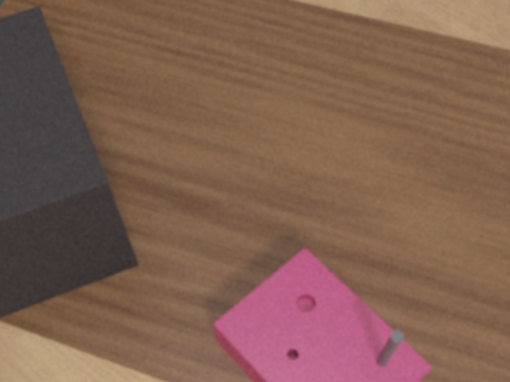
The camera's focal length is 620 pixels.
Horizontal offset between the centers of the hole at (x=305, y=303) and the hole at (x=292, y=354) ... 1.0 inches
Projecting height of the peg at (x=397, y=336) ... 1.3 inches
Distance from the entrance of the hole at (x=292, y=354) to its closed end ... 0.4 inches
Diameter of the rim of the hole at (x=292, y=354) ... 0.2 inches
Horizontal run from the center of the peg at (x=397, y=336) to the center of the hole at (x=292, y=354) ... 1.6 inches
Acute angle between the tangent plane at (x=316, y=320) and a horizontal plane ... 0°
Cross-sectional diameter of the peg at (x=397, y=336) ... 0.2 inches
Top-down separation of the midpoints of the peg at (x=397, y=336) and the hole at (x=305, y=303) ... 1.7 inches
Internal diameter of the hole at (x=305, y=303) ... 0.4 inches
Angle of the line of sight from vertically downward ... 32°
